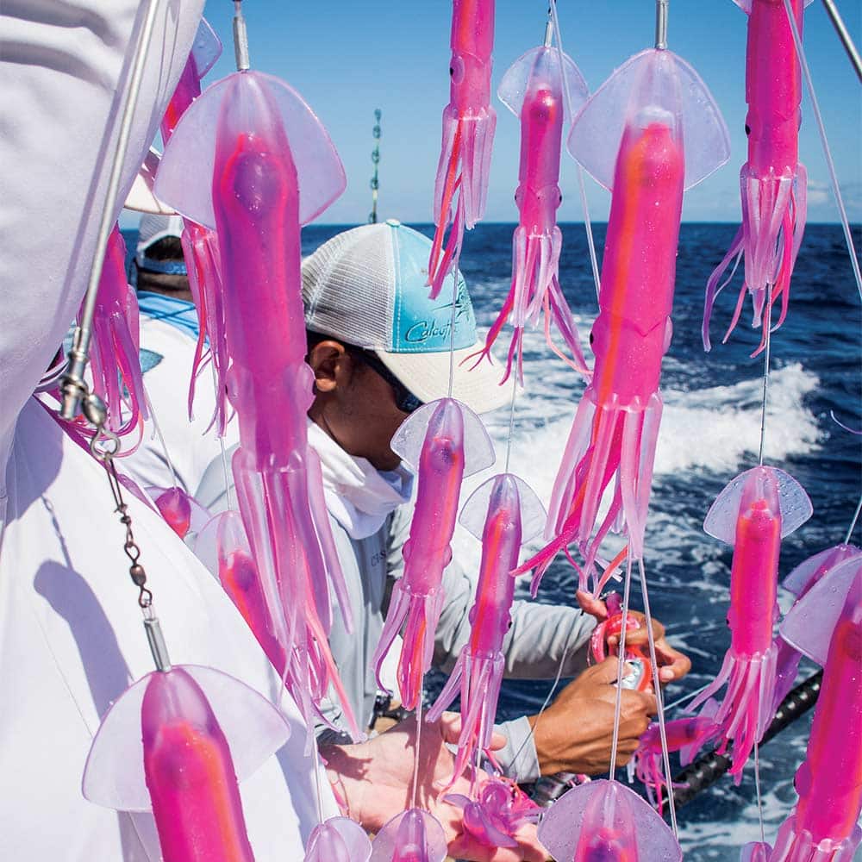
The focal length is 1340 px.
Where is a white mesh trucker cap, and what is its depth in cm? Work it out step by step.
Pixel: (399, 312)
Edges: (323, 243), (501, 405)
Size in the image = √((501 − 323)² + (405 − 243)²) = 241 px
True size ≈ 23.2 cm
Depth = focal length × true size / size in the image = 1340 × 23.2 / 241 = 129.0 cm
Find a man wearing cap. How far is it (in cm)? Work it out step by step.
Pixel: (374, 491)
Edges: (322, 246), (551, 771)
Size in the image = √((551 − 322)² + (771 − 246)²) = 573 px
True size ≈ 58.0 cm
Depth = focal length × true size / size in the image = 1340 × 58.0 / 573 = 135.6 cm
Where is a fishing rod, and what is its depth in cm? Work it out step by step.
Pixel: (722, 763)
Edges: (674, 797), (822, 678)
Size in the image = √((822 − 674)² + (797 − 678)²) = 190 px
True size ≈ 18.9 cm
Depth = focal length × true size / size in the image = 1340 × 18.9 / 190 = 133.3 cm
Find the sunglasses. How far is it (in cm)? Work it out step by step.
Pixel: (392, 380)
Edges: (359, 349), (416, 409)
Size in the image = √((416 − 359)² + (409 − 349)²) = 83 px
True size ≈ 8.1 cm
Depth = focal length × true size / size in the image = 1340 × 8.1 / 83 = 130.8 cm
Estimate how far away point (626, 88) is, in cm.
82.9
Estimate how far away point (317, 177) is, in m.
0.797
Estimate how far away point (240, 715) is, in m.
0.791
